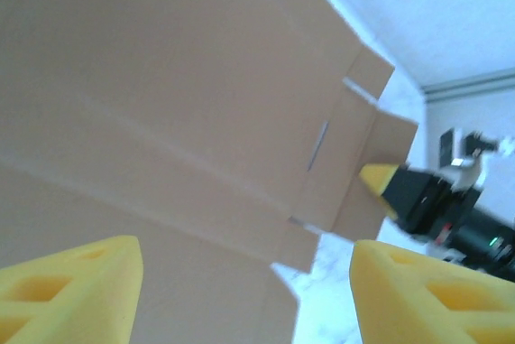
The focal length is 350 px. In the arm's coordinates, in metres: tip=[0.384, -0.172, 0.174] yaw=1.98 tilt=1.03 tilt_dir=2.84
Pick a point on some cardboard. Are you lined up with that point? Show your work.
Cardboard: at (156, 93)
Going straight down, the gripper lands at: (43, 231)
Offset right in the picture ~ 0.066 m
Offset up in the picture ~ 0.100 m
Picture right, in the arm's axes = (cos(yaw), sin(yaw)) = (cos(1.98), sin(1.98)) = (-0.398, 0.917)
Picture up, in the arm's axes = (-sin(yaw), cos(yaw)) = (-0.917, -0.398)
Move = offset right * picture right + offset up * picture up = 0.066 * (-0.398, 0.917) + 0.100 * (-0.917, -0.398) = (-0.118, 0.021) m
Target = tip + move = (0.384, -0.172) + (-0.118, 0.021) = (0.266, -0.151) m
Length of the move = sqrt((-0.118)**2 + 0.021**2) = 0.120 m
Lined up (within 0.02 m)? 0.120 >= 0.02, so no
